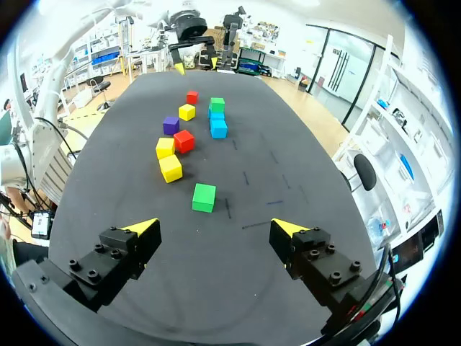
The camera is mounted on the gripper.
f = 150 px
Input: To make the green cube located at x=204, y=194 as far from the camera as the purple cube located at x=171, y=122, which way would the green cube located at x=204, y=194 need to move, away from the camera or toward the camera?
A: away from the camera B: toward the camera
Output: A
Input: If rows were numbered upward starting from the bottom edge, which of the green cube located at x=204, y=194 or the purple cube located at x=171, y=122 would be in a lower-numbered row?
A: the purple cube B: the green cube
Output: B
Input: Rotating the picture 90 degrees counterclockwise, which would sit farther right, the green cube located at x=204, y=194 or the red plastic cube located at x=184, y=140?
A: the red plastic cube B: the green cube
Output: B
